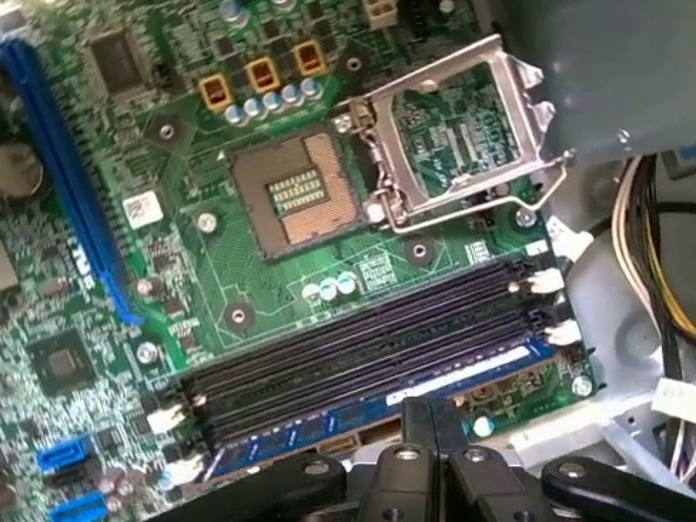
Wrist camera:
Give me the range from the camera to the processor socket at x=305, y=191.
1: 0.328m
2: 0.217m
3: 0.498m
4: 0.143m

2

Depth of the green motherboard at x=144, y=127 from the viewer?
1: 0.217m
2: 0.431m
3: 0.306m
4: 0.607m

1

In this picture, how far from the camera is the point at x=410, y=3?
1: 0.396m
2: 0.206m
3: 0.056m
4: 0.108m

2

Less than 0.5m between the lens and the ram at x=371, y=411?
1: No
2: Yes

2

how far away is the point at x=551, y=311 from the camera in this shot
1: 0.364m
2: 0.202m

2

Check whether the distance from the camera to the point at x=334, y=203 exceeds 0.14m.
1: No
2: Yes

2

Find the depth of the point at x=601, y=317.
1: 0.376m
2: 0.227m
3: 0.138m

2

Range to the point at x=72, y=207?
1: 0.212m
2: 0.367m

1

